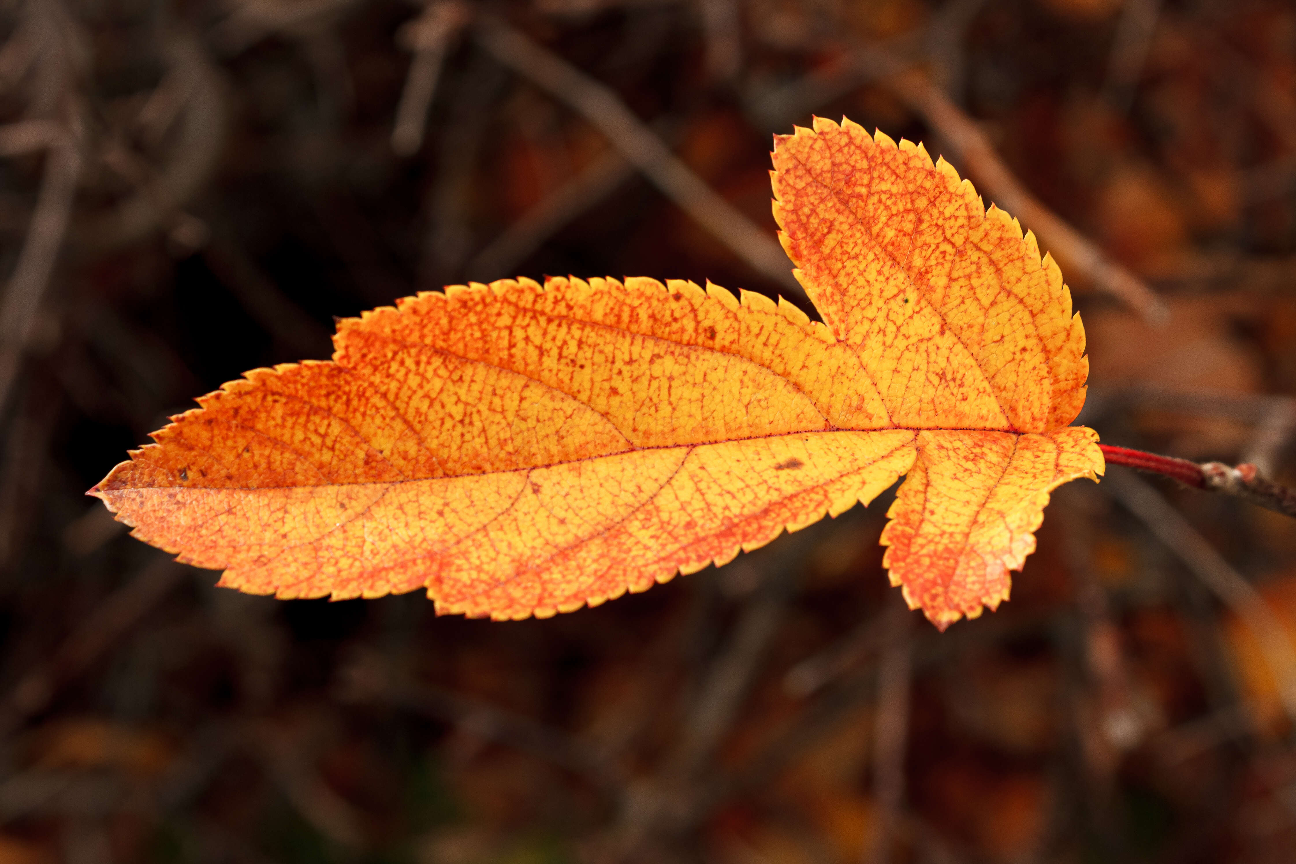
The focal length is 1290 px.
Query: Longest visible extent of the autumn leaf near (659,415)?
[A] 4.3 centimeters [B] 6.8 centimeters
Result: B
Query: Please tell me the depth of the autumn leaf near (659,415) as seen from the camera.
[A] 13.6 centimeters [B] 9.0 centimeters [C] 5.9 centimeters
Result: B
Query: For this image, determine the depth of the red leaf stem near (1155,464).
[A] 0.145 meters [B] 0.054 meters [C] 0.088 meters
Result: C
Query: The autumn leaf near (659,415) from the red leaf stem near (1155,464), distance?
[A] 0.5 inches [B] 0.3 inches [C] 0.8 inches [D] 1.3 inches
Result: D
